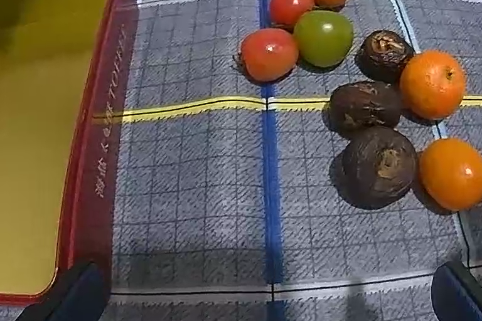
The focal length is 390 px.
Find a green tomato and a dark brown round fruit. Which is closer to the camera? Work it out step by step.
Green tomato: pixel (323, 35), depth ≈ 22.0 cm
Dark brown round fruit: pixel (379, 159), depth ≈ 17.8 cm
Compare the depths: 17.8 < 22.0
Closer to the camera: dark brown round fruit
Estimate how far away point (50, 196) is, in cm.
20.2
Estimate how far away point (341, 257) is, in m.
0.183
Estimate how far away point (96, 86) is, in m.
0.188
